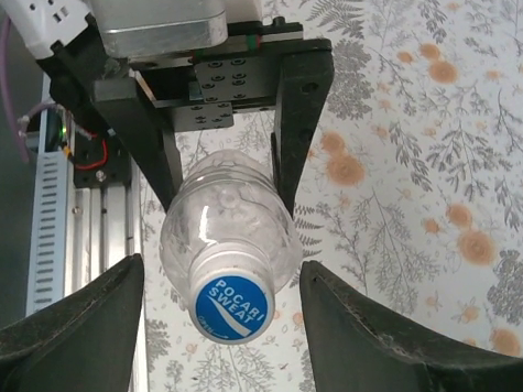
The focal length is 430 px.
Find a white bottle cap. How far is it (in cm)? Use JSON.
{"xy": [230, 302], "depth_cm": 14.4}
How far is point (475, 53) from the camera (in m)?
0.617
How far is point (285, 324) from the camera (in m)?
0.460
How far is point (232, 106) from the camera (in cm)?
25.0
